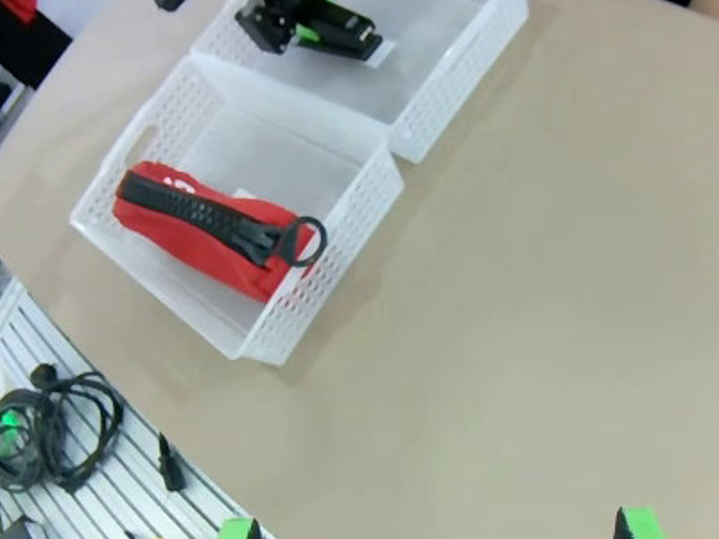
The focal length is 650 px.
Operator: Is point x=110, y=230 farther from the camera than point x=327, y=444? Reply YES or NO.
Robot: YES.
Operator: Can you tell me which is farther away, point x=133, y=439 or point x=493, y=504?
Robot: point x=133, y=439
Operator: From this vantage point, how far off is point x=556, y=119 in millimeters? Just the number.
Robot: 537
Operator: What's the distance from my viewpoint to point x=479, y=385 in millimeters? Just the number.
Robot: 477
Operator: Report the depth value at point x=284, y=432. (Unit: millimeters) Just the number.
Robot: 530
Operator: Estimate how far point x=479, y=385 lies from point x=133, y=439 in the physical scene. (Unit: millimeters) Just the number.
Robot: 487
